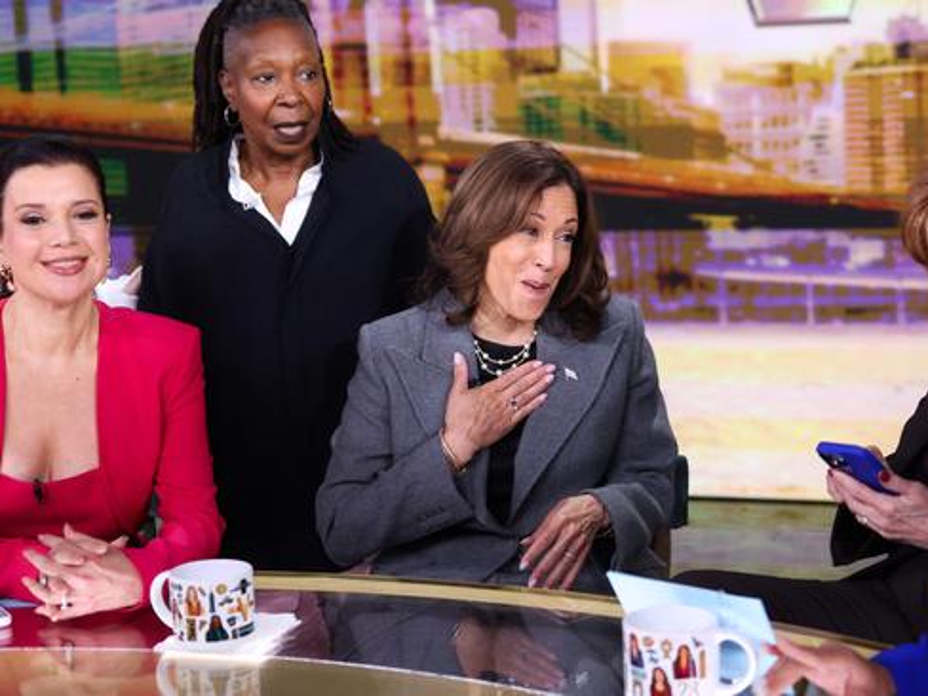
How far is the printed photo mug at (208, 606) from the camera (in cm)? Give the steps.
Edge pixels: (149, 601), (255, 601)
Physical span ≈ 11.6 cm
Span in pixels = 255 − 149 = 106 px
Focal length ≈ 1530 px
Depth = focal length × physical span ÷ span in pixels = 1530 × 11.6 ÷ 106 = 167.4 cm
